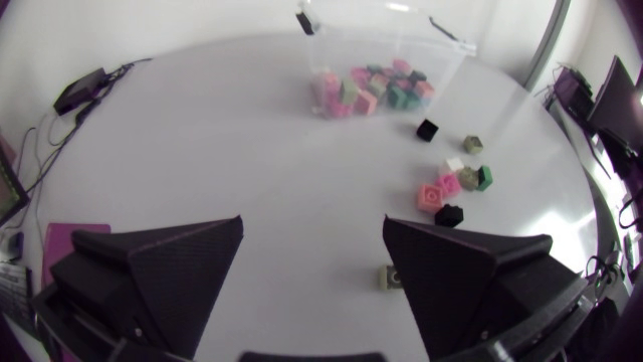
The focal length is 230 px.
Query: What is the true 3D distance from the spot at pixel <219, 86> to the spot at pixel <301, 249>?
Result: Measured in 3D, the distance from the spot at pixel <219, 86> to the spot at pixel <301, 249> is 37.5 cm.
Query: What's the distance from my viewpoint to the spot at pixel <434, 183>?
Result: Seen from the camera, the spot at pixel <434, 183> lies at a depth of 32.3 cm.
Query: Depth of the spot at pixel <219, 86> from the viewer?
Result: The spot at pixel <219, 86> lies at roughly 44.3 cm from the camera.
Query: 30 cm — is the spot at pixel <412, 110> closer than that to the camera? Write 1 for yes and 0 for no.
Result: 0
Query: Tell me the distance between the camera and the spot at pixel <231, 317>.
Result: Judging by eye, the spot at pixel <231, 317> is 20.5 cm from the camera.
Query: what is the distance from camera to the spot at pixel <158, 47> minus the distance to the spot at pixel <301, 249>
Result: From the camera, the spot at pixel <158, 47> is more distant than the spot at pixel <301, 249> by 28.1 cm.
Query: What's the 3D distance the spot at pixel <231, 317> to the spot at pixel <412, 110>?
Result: From the spot at pixel <231, 317> to the spot at pixel <412, 110> it is 45.1 cm.
